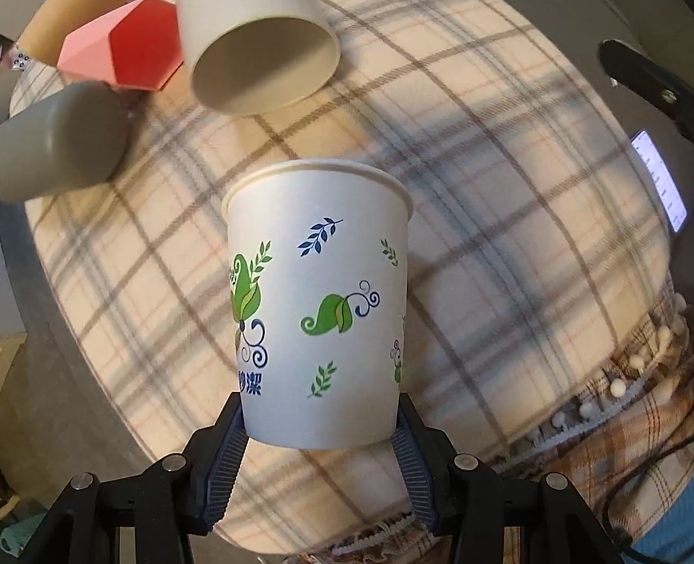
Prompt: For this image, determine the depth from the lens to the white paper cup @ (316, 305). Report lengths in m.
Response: Around 0.085 m.

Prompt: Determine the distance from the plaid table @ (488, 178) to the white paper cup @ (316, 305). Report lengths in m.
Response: Around 0.123 m.

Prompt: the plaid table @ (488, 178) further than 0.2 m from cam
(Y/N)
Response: N.

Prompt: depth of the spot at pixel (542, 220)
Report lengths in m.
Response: Around 0.151 m.

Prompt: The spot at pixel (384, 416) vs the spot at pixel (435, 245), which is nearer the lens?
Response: The spot at pixel (384, 416).

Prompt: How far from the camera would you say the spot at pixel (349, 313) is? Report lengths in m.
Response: Around 0.087 m.

